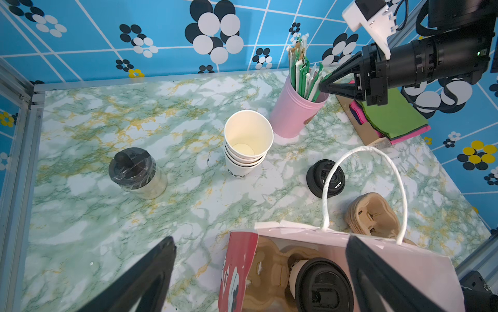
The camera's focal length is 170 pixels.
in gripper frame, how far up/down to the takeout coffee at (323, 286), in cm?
down by 20.1 cm

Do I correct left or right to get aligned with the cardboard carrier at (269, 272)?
right

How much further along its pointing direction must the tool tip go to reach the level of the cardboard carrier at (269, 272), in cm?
13.2 cm

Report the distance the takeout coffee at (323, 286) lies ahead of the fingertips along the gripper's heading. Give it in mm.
79 mm

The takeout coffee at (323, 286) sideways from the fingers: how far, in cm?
right by 9.5 cm

